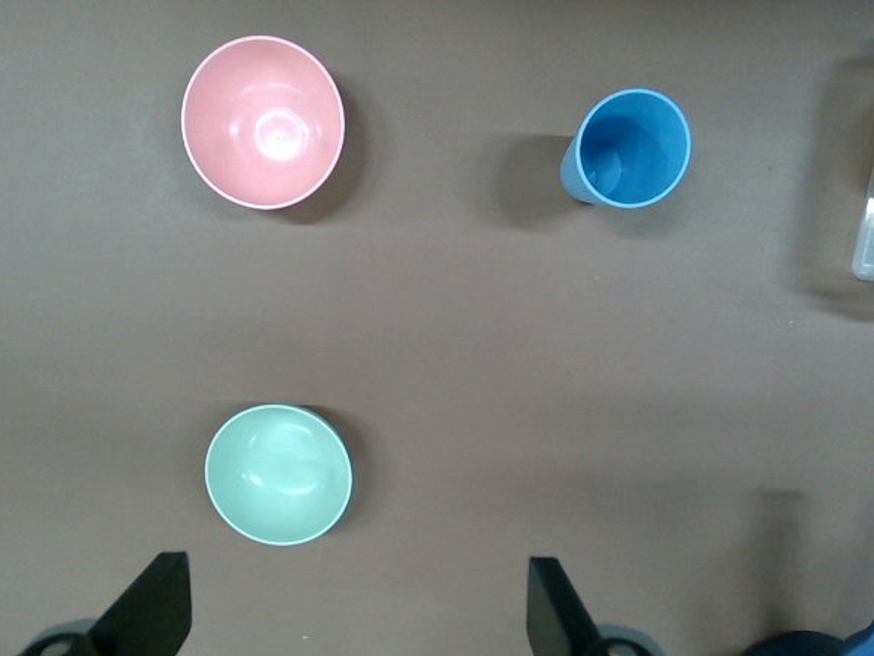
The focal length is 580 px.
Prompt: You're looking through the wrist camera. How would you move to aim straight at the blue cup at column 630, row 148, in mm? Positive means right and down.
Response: [208, -200]

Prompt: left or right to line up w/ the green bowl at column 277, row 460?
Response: left

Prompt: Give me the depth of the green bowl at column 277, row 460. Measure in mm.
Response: 571

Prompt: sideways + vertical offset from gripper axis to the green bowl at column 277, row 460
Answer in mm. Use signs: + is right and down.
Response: [-109, 87]

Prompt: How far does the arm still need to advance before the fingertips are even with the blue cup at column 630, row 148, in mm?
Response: 344

